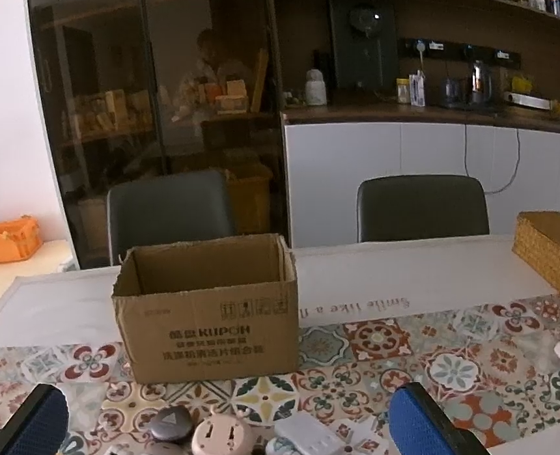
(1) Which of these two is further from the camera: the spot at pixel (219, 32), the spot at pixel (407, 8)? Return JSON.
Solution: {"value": "spot at pixel (407, 8)"}
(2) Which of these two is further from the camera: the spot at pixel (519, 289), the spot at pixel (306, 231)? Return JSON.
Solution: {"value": "spot at pixel (306, 231)"}
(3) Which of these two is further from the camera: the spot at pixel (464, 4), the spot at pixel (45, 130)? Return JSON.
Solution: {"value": "spot at pixel (464, 4)"}
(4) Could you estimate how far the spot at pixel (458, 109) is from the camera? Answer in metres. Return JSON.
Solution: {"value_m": 1.40}
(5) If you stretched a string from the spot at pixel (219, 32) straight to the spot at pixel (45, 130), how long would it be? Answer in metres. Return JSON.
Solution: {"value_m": 0.70}
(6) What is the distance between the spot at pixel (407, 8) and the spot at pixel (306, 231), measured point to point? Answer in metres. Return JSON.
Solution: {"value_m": 1.08}
